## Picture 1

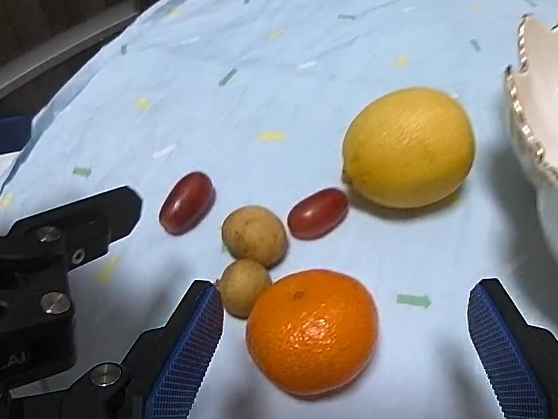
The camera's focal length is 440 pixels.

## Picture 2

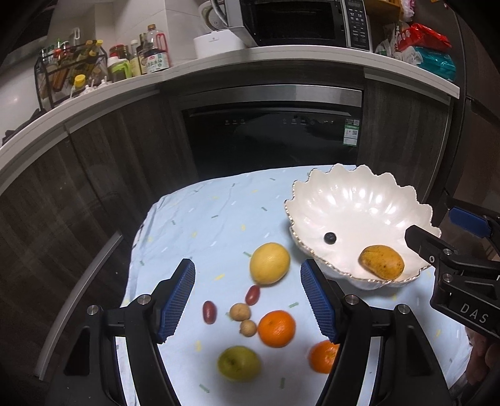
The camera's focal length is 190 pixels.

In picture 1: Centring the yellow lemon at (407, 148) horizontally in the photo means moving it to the left.
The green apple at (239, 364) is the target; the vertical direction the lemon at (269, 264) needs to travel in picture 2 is down.
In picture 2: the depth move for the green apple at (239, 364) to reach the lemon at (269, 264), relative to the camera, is farther
